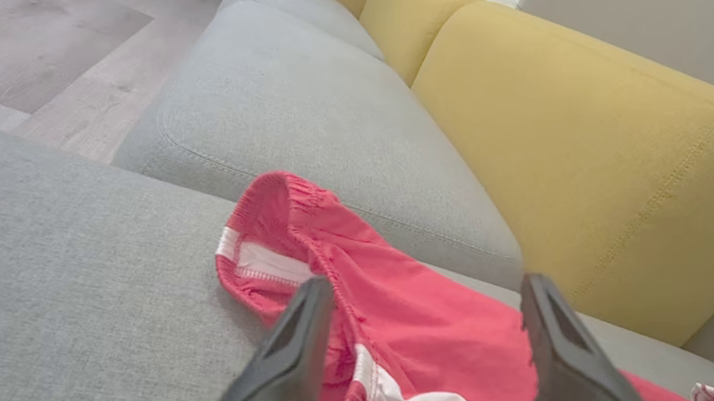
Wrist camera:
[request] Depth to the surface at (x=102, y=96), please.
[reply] Roughly 134.1 centimetres.
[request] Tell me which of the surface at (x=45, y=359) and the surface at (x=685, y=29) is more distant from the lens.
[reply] The surface at (x=685, y=29).
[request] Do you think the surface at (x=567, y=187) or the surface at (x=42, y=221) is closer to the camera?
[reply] The surface at (x=42, y=221).
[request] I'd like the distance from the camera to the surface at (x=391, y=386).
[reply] Roughly 21.7 centimetres.
